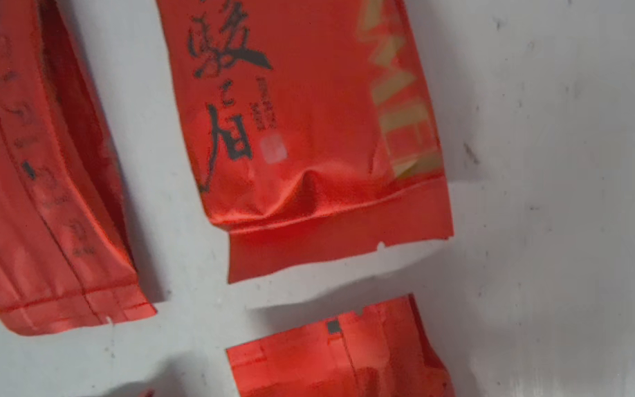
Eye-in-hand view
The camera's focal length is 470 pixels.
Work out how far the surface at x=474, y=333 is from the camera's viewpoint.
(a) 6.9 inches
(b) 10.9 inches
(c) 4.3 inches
(c) 4.3 inches
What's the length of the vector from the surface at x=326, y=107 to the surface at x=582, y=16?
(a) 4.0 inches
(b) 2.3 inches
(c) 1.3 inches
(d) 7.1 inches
(b) 2.3 inches
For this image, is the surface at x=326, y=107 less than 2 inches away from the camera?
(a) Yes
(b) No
(b) No
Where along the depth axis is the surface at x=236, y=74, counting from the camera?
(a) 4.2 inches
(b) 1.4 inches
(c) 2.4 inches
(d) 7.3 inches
(a) 4.2 inches
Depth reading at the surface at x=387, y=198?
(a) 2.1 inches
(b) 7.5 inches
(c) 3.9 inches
(c) 3.9 inches
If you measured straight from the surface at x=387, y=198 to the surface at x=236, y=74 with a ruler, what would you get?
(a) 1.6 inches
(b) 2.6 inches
(a) 1.6 inches
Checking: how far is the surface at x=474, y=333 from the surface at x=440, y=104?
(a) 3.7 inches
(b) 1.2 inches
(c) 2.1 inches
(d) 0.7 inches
(c) 2.1 inches
